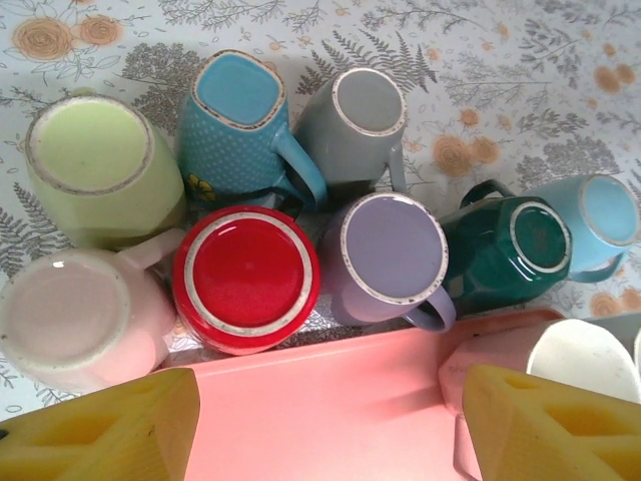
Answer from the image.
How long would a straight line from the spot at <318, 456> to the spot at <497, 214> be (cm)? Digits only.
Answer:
20.5
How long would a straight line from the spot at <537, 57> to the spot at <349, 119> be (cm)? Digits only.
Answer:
36.4
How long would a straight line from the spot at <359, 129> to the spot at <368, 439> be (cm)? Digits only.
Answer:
22.1
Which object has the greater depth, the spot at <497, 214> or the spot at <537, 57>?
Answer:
spot at <537, 57>
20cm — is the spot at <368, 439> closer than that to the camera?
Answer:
no
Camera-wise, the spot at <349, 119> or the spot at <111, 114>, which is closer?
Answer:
spot at <111, 114>
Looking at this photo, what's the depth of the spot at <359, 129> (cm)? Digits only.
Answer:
24.1
